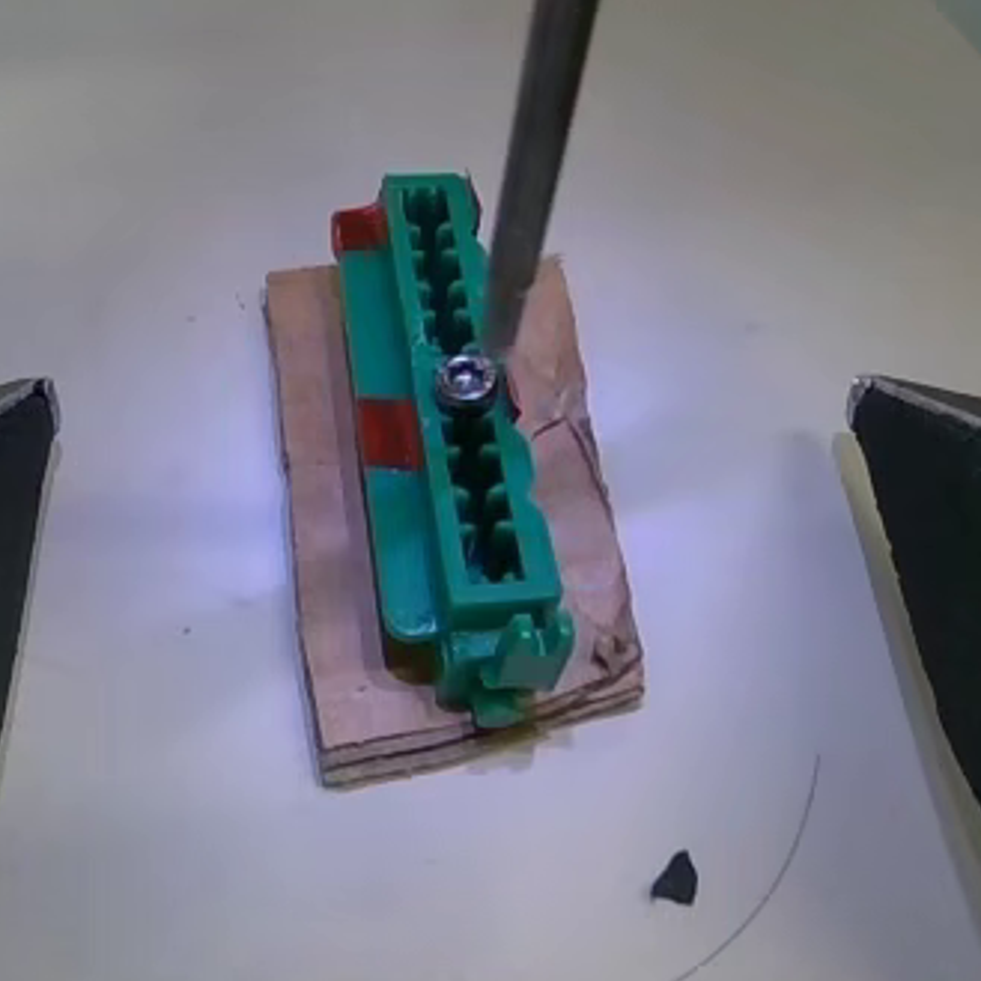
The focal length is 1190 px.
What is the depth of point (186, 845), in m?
0.084
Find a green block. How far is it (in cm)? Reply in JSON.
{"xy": [460, 538], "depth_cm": 8.5}
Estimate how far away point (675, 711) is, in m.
0.091
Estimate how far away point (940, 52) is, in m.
0.136
